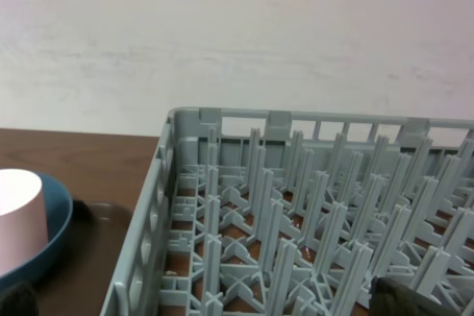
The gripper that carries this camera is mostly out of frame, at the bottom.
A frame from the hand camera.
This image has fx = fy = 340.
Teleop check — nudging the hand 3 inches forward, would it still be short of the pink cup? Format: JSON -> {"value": true}
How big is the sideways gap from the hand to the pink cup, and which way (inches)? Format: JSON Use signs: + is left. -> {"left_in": 6}
